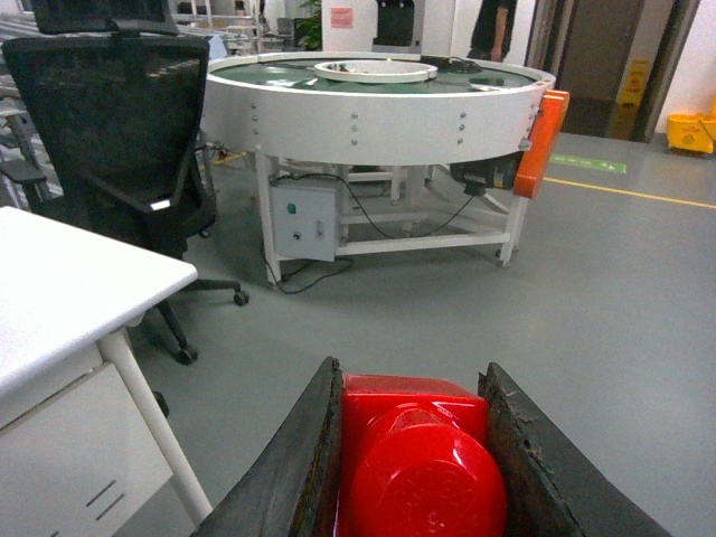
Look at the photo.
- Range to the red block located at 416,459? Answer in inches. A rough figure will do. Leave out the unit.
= 3
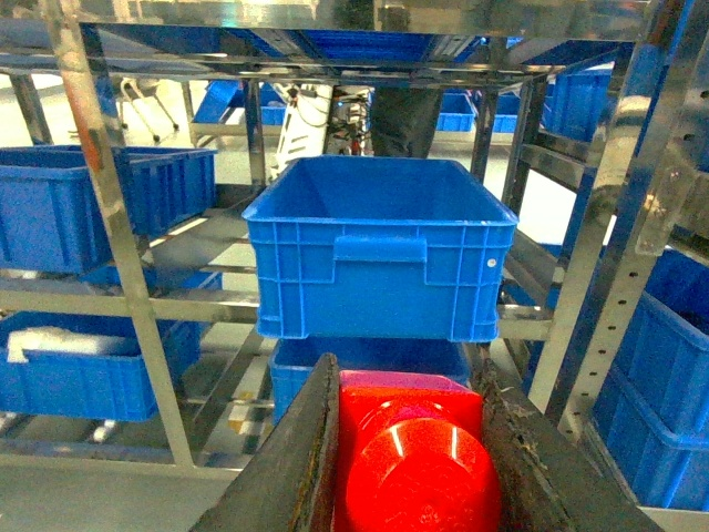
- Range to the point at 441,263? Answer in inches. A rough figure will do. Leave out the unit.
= 21
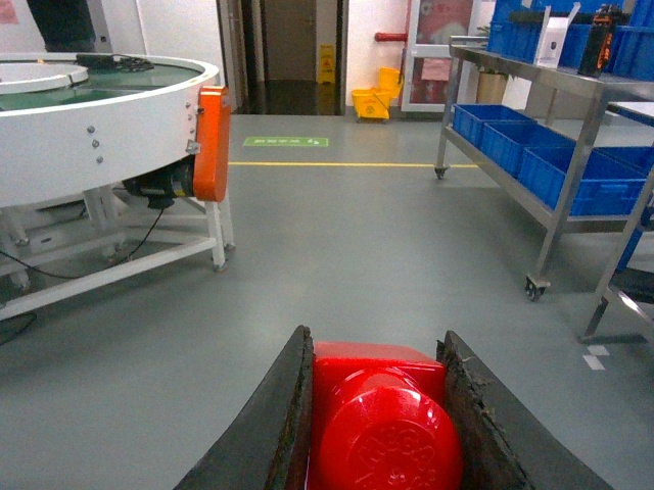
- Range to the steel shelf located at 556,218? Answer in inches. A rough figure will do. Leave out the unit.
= 64
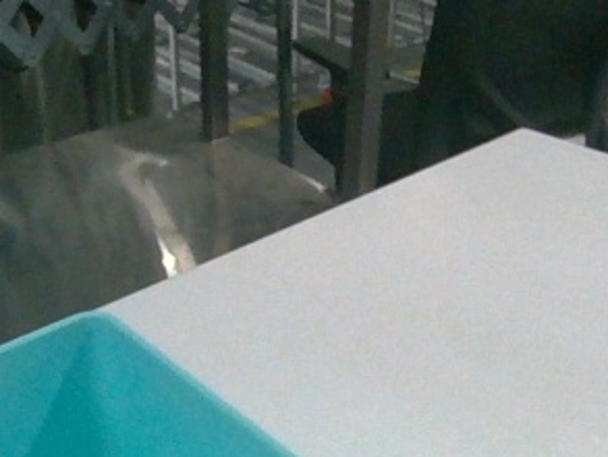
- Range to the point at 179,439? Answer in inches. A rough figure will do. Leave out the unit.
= 15
